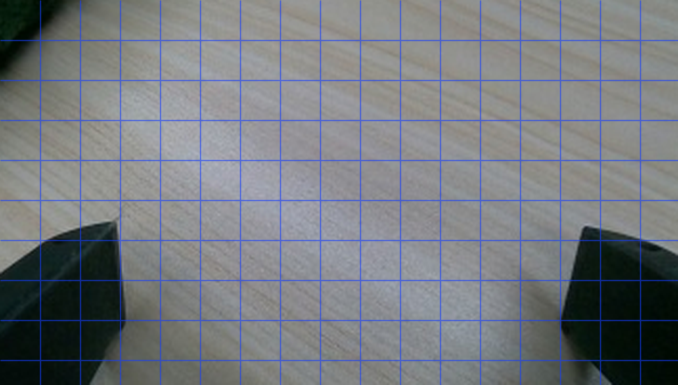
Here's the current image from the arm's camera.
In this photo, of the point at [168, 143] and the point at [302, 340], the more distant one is the point at [168, 143].
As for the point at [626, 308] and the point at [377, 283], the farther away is the point at [377, 283].
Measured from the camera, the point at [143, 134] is one hundred fifteen millimetres away.
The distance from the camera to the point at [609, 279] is seventy-seven millimetres.
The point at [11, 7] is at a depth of one hundred eighteen millimetres.
